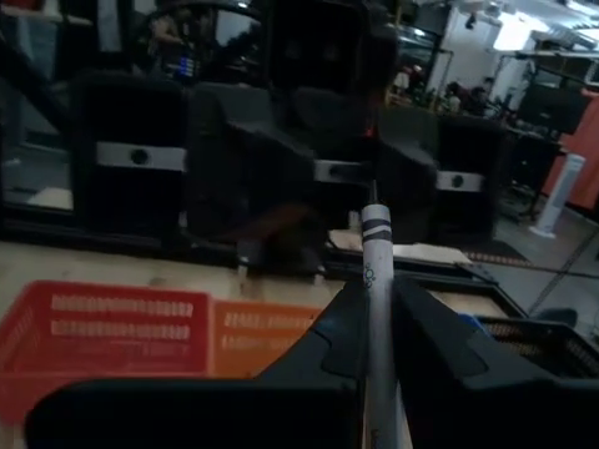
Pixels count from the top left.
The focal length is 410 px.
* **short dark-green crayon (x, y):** not found
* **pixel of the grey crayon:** column 374, row 250
